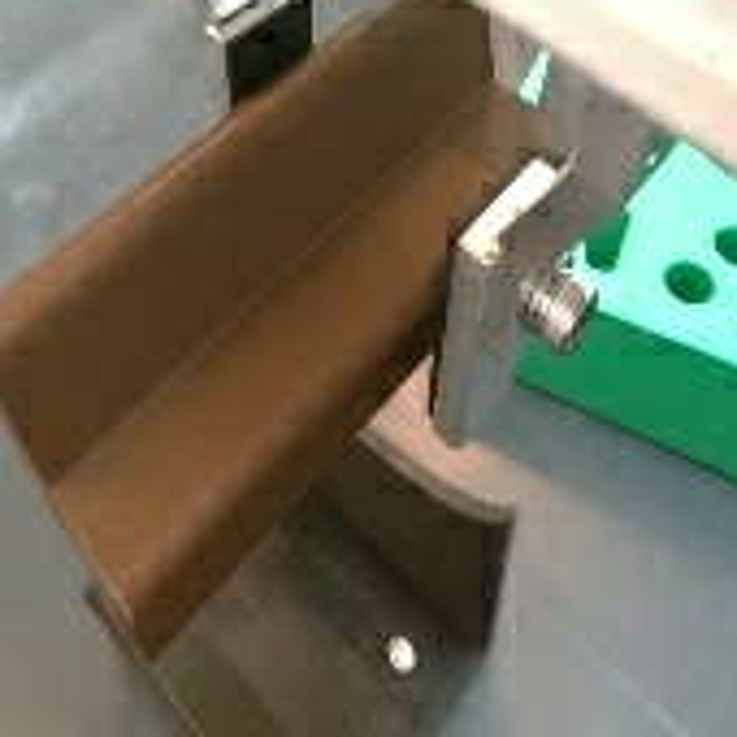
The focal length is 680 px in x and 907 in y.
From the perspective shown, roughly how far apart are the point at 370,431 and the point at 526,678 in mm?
97

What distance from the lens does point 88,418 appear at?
10.8 centimetres

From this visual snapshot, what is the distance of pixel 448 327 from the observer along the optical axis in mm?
122

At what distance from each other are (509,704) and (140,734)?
5.73 inches

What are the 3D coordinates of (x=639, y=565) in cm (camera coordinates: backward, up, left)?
(-29.1, -6.3, -11.5)

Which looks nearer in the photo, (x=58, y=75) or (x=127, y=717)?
(x=127, y=717)

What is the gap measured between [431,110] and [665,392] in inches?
8.04

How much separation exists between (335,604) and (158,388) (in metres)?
0.178

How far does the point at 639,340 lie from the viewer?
298 mm

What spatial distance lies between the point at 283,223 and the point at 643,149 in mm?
63

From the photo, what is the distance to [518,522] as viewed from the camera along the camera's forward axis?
0.994 feet

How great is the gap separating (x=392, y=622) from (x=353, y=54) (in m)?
0.186

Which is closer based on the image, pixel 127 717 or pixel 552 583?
pixel 127 717

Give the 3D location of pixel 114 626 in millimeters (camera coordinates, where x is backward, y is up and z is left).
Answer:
(-242, -72, 94)

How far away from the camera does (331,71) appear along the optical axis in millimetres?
130

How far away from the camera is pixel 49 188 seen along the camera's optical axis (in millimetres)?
390

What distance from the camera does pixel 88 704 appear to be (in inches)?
10.36

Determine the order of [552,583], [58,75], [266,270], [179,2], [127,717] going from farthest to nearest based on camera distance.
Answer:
1. [179,2]
2. [58,75]
3. [552,583]
4. [127,717]
5. [266,270]

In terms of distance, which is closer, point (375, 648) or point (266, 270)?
point (266, 270)

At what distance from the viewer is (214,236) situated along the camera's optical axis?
0.117 m

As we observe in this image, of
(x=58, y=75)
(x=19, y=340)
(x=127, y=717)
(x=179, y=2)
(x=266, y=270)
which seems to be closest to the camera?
(x=19, y=340)

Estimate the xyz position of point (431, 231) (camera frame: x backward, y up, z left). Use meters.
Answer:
(-0.133, 0.020, -0.012)

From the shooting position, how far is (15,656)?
0.274m
